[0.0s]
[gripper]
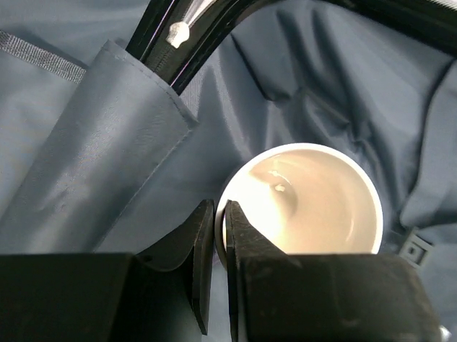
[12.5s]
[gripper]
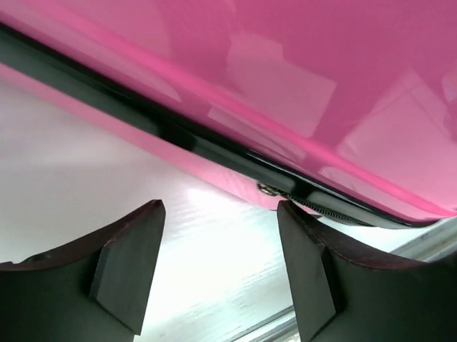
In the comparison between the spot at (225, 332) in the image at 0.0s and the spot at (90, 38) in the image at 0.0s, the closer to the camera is the spot at (90, 38) in the image at 0.0s.
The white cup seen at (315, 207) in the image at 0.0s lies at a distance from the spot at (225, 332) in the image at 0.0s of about 6.0 in.
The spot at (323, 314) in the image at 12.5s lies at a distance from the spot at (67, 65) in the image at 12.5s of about 4.4 in.
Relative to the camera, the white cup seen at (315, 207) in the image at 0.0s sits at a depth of 6.9 in.
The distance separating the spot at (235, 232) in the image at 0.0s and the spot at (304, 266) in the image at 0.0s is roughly 2.6 in.
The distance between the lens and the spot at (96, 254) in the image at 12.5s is 3.1 in.
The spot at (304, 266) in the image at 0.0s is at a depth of 1.3 in.
